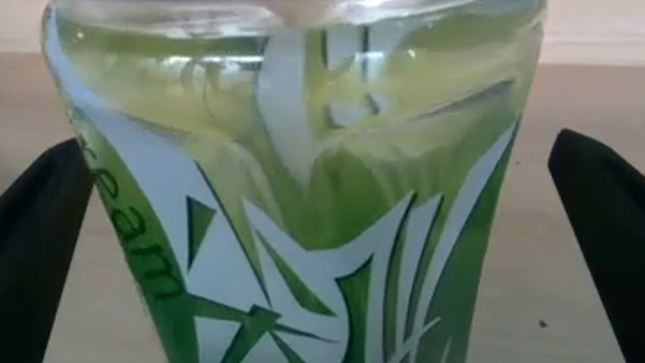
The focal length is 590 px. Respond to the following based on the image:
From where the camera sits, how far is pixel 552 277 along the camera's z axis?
26.3 centimetres

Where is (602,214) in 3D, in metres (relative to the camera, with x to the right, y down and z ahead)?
(0.050, 0.006, 0.107)

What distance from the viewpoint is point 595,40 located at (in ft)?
1.465

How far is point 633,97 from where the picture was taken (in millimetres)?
408

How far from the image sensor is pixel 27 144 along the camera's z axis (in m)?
0.420

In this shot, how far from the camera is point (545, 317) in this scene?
0.798ft

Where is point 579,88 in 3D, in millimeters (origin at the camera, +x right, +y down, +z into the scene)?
(182, -66, 427)

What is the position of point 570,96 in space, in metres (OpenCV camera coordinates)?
(0.172, -0.059, 0.417)

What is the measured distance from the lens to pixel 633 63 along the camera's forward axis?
0.450 metres

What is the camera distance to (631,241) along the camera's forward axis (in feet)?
0.324

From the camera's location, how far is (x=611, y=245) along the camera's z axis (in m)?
0.105

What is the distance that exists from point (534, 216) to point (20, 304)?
26.7cm

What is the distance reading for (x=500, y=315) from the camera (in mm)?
245
